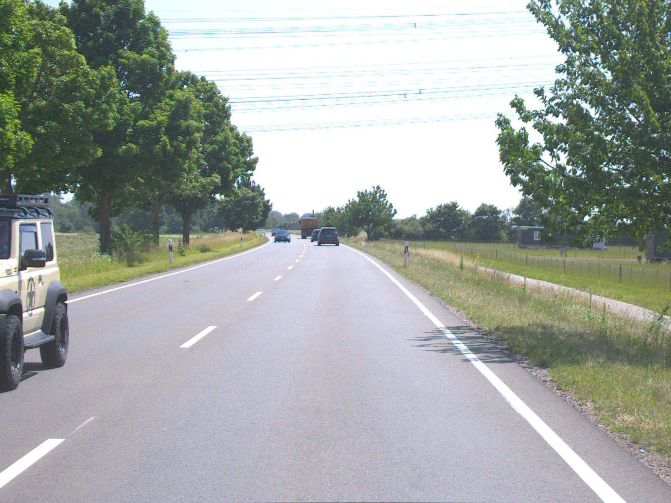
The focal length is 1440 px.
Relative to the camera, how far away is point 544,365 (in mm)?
16371

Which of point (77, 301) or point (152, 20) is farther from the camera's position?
point (152, 20)

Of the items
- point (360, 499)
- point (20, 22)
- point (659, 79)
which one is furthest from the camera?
point (20, 22)

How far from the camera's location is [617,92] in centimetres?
1958

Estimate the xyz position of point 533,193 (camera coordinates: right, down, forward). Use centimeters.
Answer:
(300, -87, 2169)

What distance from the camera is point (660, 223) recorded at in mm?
22564

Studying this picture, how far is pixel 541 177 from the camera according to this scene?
21.0 metres

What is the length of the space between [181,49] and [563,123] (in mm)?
38923

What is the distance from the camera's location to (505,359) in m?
16.6

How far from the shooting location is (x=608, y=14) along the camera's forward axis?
60.5 ft

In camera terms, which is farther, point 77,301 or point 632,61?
point 632,61

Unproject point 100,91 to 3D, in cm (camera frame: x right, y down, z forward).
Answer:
(-698, -473, 4285)

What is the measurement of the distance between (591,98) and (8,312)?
1061cm

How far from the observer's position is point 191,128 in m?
57.3

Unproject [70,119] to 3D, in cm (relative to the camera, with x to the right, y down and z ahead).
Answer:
(-776, -384, 4216)

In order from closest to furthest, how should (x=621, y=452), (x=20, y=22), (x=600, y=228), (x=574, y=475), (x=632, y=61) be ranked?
(x=574, y=475), (x=621, y=452), (x=632, y=61), (x=600, y=228), (x=20, y=22)

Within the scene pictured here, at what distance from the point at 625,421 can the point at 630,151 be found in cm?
945

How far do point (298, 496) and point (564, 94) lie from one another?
1411 centimetres

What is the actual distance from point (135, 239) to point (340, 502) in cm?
5511

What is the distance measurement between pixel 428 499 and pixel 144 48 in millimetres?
51928

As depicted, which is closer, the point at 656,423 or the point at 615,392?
the point at 656,423

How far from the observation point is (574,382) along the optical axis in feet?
46.3

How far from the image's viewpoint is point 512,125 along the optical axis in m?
22.3
